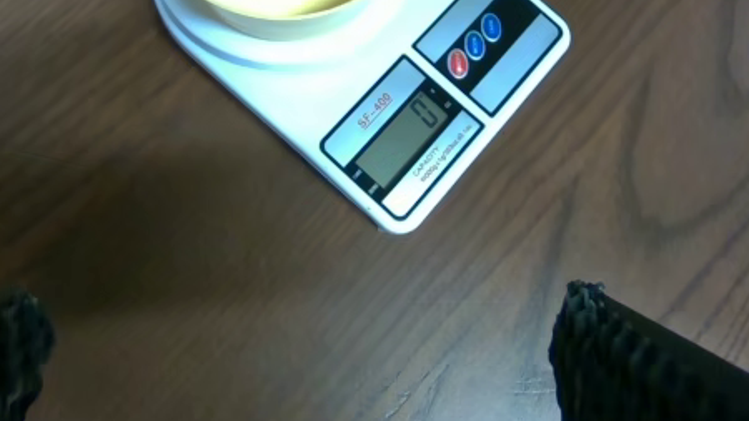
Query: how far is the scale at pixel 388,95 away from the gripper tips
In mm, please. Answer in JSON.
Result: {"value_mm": 189}
